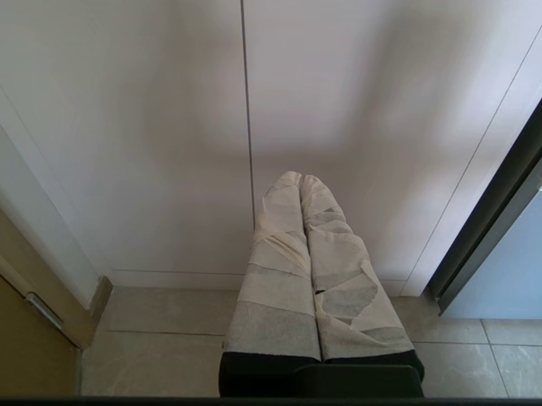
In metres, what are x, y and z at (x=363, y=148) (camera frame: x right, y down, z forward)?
(0.183, -0.108, 0.726)

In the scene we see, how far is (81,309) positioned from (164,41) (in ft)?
2.43

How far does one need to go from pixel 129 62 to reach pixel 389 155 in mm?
507

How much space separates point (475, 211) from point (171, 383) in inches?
35.20

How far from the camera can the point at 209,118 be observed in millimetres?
676

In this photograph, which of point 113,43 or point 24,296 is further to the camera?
point 24,296

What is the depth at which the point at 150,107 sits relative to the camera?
661 mm

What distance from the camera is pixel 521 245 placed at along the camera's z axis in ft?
2.67

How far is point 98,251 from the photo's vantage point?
3.286ft

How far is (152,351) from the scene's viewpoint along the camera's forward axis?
101.8 cm

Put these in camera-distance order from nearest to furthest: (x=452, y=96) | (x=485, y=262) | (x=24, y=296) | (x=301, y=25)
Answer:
(x=301, y=25) < (x=452, y=96) < (x=24, y=296) < (x=485, y=262)

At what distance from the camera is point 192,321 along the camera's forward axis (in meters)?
1.08

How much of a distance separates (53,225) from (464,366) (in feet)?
3.79

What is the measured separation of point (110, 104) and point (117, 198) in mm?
259

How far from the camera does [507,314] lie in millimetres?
1089

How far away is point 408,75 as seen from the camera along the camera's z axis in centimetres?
60.9

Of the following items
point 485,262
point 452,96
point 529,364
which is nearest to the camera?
point 452,96

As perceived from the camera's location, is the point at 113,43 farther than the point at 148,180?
No

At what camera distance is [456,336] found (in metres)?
1.08

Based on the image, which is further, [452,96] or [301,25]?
[452,96]

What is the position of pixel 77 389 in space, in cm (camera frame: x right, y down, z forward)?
(-49.9, 48.3, 92.5)

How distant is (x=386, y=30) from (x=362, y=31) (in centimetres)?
3.6

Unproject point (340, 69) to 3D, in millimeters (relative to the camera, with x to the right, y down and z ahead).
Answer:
(114, -220, 602)
